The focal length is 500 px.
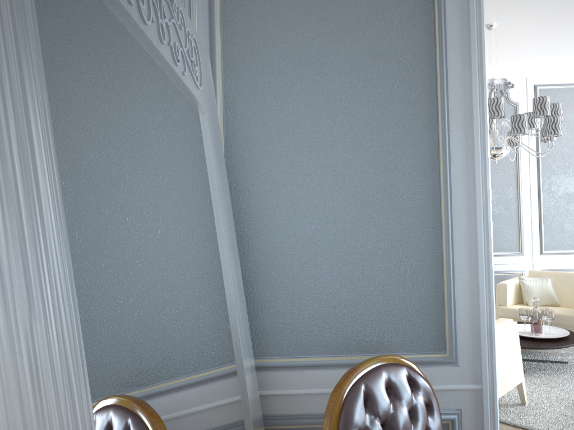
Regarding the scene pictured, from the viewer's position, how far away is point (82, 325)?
0.44m

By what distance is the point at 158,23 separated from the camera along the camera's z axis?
893 millimetres

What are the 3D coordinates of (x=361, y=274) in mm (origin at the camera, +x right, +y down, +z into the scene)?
(256, 234, 1713)

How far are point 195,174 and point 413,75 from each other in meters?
0.95

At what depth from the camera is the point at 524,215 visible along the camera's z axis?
5358 millimetres

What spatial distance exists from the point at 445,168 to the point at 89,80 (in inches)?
54.4

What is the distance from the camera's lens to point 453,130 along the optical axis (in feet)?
5.64

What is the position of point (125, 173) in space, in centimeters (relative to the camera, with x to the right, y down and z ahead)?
(-20, -4, 63)

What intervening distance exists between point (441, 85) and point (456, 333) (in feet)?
2.80

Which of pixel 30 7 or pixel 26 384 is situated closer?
pixel 26 384

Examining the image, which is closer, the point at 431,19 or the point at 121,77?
the point at 121,77

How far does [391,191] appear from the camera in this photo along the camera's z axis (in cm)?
172

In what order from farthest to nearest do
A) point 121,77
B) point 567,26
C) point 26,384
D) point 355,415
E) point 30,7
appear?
point 567,26 > point 355,415 > point 121,77 > point 30,7 > point 26,384

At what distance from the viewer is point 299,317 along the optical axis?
5.61 ft

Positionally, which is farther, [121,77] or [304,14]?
[304,14]

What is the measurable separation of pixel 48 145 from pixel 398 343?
1.52 meters

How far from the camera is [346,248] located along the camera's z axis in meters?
1.71

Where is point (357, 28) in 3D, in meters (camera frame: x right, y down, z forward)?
(0.25, -0.62, 1.72)

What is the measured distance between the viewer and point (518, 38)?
4.35 metres

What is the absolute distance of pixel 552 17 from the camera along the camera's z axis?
153 inches

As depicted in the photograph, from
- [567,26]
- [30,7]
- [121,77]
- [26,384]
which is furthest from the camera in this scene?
[567,26]

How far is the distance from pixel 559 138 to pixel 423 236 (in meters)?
4.49

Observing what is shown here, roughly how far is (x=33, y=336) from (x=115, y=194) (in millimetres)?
268
